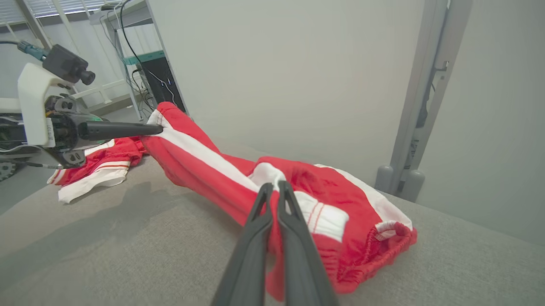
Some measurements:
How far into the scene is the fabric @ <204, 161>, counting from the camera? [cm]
19.3
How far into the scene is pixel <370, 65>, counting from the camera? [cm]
46.8
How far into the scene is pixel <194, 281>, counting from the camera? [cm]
22.8
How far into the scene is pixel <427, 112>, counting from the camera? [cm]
45.5
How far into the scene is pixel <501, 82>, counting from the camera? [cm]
35.5
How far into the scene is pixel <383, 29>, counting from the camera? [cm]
41.8
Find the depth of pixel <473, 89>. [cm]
38.7
